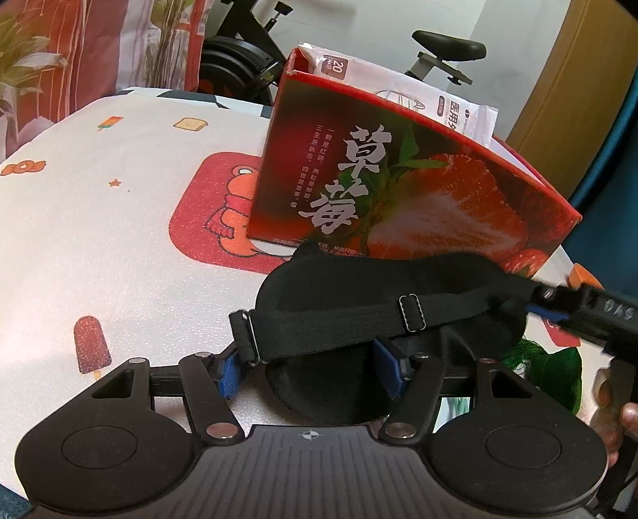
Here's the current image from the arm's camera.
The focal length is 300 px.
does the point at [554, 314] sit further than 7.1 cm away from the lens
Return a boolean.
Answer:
True
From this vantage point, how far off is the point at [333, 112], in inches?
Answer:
6.3 in
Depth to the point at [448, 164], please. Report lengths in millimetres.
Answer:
184 mm
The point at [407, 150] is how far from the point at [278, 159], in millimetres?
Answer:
81 mm
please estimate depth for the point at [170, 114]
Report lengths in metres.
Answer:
0.351 m
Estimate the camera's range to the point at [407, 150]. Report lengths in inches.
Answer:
7.0 in
